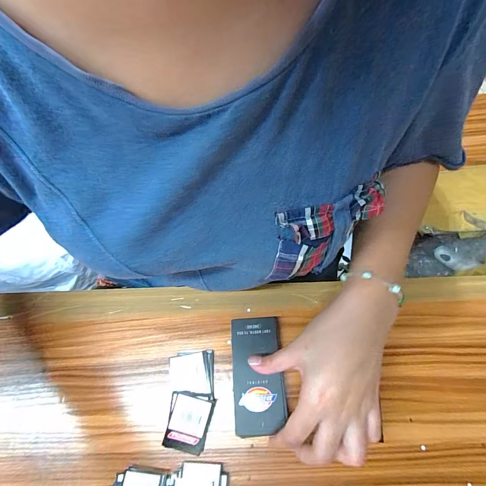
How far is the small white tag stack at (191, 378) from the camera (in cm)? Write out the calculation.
Edges: (210, 350), (210, 399)
Actual size ≈ 5.2 cm
Apparent size = 399 - 350 = 49 px
Focal length ≈ 290 px
Distance from the camera = focal length × actual size / apparent size = 290 × 5.2 / 49 = 30.8 cm
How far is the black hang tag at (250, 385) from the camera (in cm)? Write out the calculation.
Edges: (254, 318), (262, 437)
Actual size ≈ 12.4 cm
Apparent size = √((262 - 254)² + (437 - 318)²) = 119 px
Distance from the camera = focal length × actual size / apparent size = 290 × 12.4 / 119 = 30.2 cm
